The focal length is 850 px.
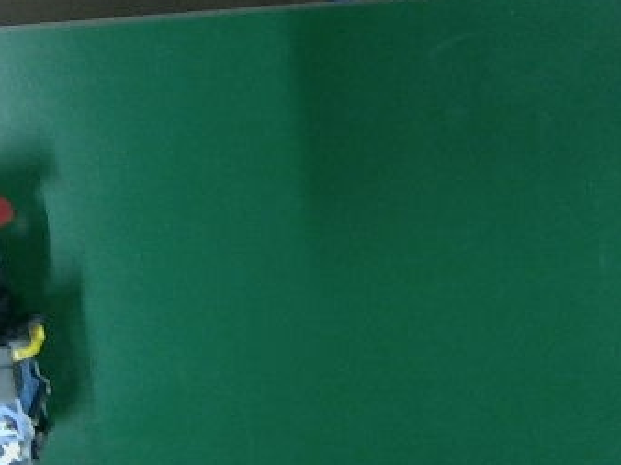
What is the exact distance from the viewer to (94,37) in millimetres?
234

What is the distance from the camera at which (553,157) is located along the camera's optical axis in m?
0.257

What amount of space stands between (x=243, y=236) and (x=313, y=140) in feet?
0.113

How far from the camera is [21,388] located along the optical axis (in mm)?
232

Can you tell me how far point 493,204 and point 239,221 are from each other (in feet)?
0.246

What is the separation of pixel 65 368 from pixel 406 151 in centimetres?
12.1

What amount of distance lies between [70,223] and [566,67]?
0.491 feet

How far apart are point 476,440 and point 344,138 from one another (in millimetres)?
104

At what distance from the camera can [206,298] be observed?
0.254m

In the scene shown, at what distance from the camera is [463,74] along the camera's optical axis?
0.248 m

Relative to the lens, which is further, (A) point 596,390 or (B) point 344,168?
(A) point 596,390

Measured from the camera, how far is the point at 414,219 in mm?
256

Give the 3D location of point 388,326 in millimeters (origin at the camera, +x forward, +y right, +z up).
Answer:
(262, 23, -28)

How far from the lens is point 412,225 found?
0.256 m

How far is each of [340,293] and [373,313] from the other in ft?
0.040

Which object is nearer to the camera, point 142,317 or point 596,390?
point 142,317

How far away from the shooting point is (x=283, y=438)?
0.265 metres

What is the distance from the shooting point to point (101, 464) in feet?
0.853

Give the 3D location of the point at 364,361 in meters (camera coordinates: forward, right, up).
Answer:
(0.263, 0.016, -0.039)

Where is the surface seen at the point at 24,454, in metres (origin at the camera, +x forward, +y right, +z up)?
(0.237, -0.081, -0.063)
